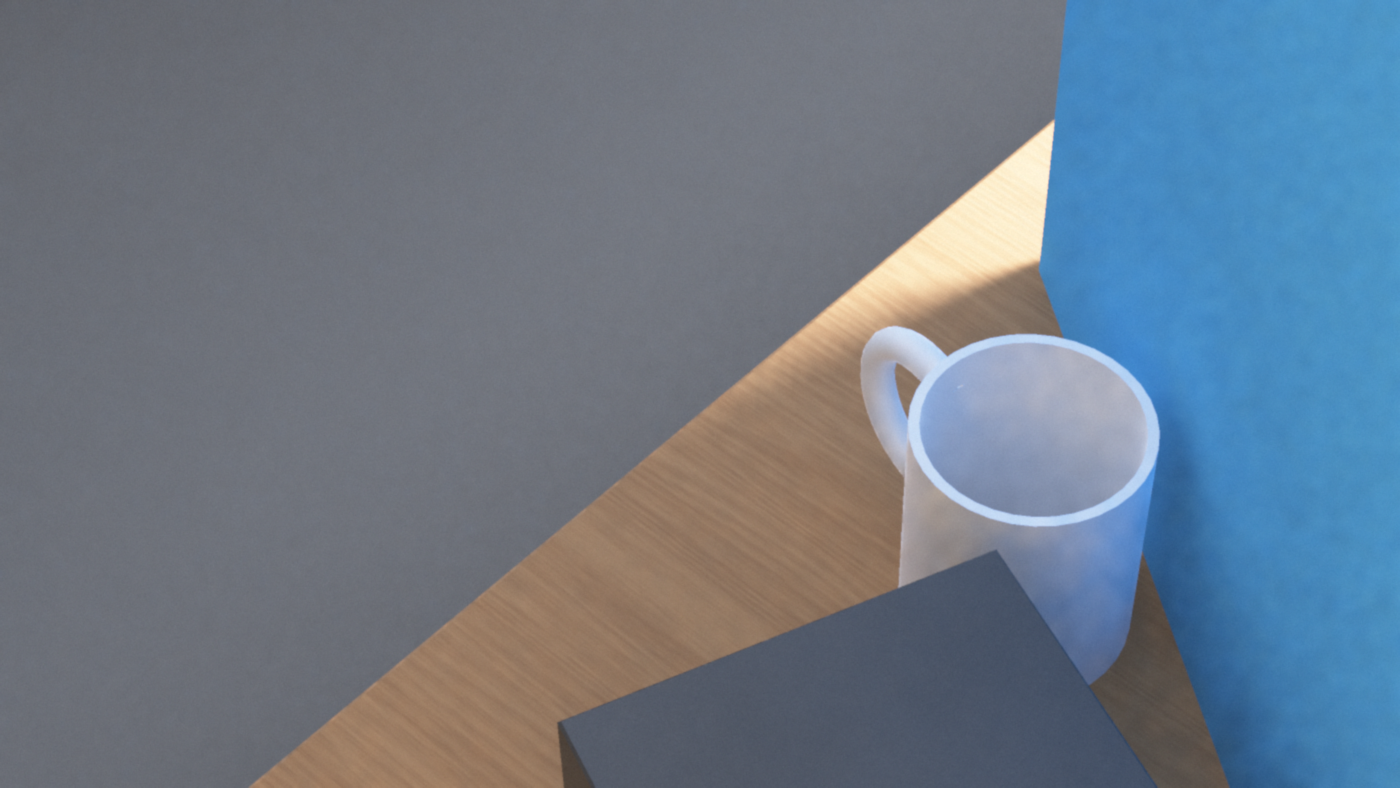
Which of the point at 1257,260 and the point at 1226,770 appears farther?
the point at 1226,770

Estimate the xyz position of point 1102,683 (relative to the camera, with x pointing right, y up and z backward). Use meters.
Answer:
(0.113, -0.081, -0.787)

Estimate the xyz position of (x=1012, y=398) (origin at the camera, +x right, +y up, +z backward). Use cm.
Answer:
(8.7, -0.1, -78.1)

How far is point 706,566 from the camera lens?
0.817 m

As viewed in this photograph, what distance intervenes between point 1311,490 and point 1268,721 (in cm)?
8.8

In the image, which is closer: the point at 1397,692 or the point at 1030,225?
the point at 1397,692

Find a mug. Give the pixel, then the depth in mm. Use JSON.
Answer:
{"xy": [1023, 460], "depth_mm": 802}

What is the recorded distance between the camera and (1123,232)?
0.784 m

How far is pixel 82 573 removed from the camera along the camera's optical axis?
1608mm

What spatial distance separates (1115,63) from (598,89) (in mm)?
1118

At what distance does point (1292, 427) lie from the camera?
0.662m

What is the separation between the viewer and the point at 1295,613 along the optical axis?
2.237ft

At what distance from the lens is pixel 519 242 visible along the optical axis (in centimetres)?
177.2

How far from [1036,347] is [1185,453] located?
0.162ft

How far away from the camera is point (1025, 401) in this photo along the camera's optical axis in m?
0.782

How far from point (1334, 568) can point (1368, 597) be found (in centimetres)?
2.1

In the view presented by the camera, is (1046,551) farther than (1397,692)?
Yes

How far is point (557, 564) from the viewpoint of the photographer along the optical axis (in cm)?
81.8
